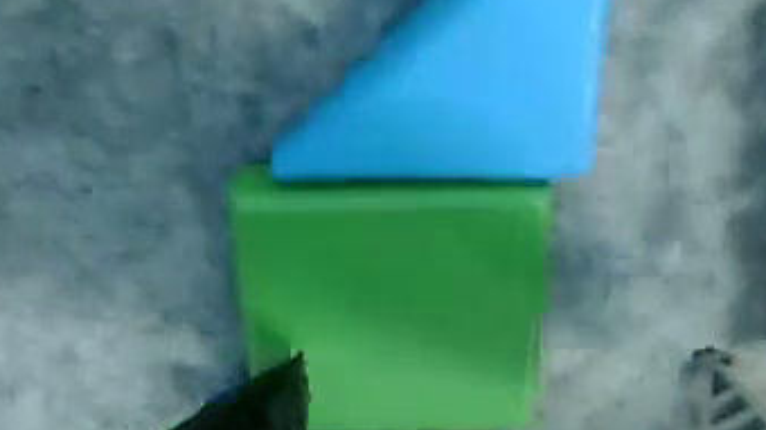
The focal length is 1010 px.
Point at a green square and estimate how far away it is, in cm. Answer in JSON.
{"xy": [406, 291], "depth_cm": 11.7}
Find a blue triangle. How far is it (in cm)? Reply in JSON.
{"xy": [483, 88], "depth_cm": 10.4}
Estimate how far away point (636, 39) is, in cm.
10.9
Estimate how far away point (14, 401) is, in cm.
13.8
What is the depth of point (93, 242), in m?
0.125
